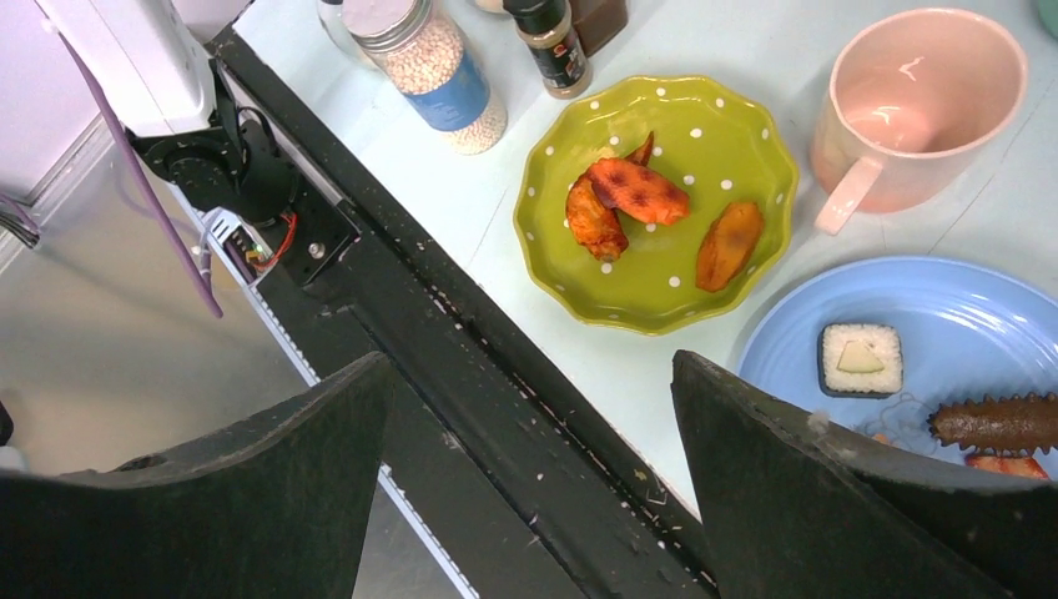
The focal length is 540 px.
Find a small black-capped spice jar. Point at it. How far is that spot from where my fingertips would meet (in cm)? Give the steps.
Where the fingertips would meet: pixel (531, 363), depth ≈ 14.9 cm
Small black-capped spice jar: pixel (563, 86), depth ≈ 42.6 cm
Forward = object depth - fingertip depth = 42.6 - 14.9 = 27.7 cm
Right of the fingertips ≈ 2.4 cm
Down from the fingertips ≈ -18.8 cm
Total distance = sqrt(forward^2 + right^2 + down^2) = sqrt(27.7^2 + 2.4^2 + (-18.8)^2) = 33.6 cm
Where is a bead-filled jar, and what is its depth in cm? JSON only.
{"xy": [406, 31], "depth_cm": 32.7}
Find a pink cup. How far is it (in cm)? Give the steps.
Pixel: (931, 69)
Edge pixels: (839, 56), (958, 175)
Span in pixels = sqrt((958 - 839)^2 + (175 - 56)^2) = 168 px
Real span ≈ 9.0 cm
Depth = focal length * real span / span in pixels = 540 * 9.0 / 168 = 28.9 cm
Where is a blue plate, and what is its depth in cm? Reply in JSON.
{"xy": [975, 323], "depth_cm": 30.9}
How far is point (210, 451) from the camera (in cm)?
8.0
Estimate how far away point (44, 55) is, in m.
0.571
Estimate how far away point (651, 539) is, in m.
0.345
